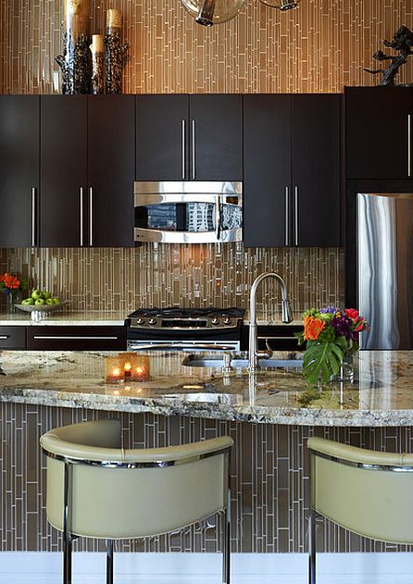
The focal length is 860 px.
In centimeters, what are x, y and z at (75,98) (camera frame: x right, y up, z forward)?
(-85, 126, 554)

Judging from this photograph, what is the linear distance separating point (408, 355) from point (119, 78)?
2.90 m

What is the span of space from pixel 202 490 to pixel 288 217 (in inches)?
121

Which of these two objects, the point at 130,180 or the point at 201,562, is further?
the point at 130,180

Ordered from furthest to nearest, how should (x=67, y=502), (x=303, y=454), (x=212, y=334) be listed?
(x=212, y=334) > (x=303, y=454) > (x=67, y=502)

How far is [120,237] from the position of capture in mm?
5583

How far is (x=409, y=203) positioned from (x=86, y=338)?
7.06 ft

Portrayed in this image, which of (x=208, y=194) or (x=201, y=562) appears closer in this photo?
(x=201, y=562)

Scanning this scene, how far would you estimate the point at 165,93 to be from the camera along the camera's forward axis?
5.65 m

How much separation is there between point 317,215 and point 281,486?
254cm

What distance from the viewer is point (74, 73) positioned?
5591 mm

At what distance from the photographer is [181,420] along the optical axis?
333 centimetres

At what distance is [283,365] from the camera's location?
12.4 ft

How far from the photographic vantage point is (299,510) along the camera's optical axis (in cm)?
333

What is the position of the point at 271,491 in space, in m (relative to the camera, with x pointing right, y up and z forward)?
(0.25, -0.77, 3.33)

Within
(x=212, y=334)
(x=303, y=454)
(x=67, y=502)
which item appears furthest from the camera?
(x=212, y=334)

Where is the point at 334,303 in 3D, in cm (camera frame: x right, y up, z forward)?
(88, -7, 583)

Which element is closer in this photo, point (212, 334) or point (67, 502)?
point (67, 502)

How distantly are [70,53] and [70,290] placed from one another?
1588 mm

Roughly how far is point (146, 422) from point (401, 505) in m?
1.15

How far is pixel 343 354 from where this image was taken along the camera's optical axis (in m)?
3.08

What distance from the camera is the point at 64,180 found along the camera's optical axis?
5560 mm

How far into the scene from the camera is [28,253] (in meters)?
5.92
